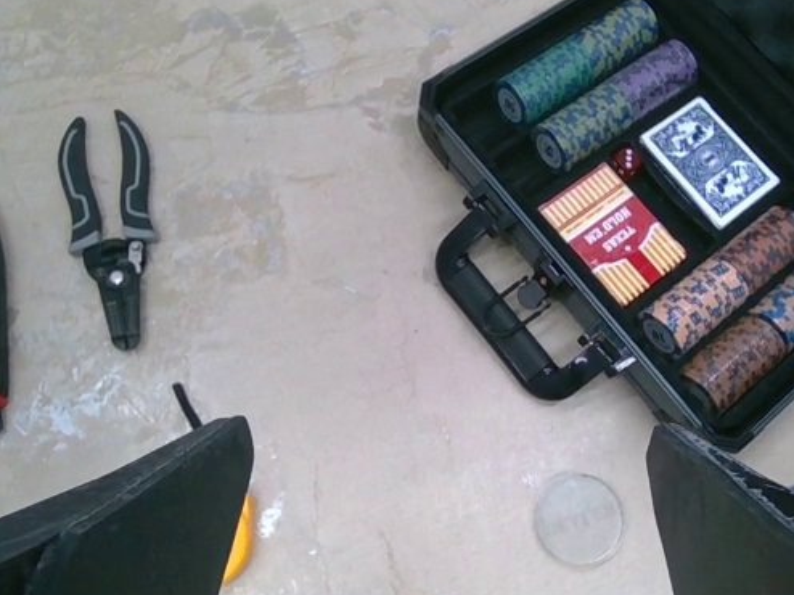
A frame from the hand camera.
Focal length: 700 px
Should the end effector go left or right so it's aligned with the red die seen at (627, 163)?

Right.

How far should I advance the hand so its fingertips are level with the red die seen at (627, 163)?

346 mm.

